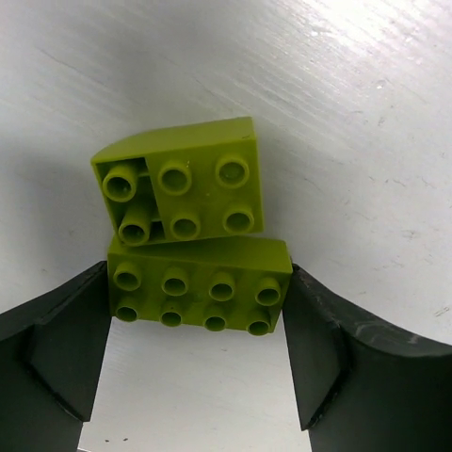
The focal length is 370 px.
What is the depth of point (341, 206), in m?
0.133
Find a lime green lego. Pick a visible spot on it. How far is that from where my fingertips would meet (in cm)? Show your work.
Where the fingertips would meet: pixel (198, 271), depth ≈ 14.9 cm
Lime green lego: pixel (175, 184), depth ≈ 10.6 cm
Ahead = object depth - fingertip depth = 10.6 - 14.9 = -4.3 cm
Right of the fingertips ≈ -0.5 cm
Down from the fingertips ≈ -3.0 cm
Straight-line distance = √(ahead² + right² + down²) = √((-4.3)² + (-0.5)² + (-3.0)²) = 5.3 cm
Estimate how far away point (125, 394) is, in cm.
19.9
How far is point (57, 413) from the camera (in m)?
0.094
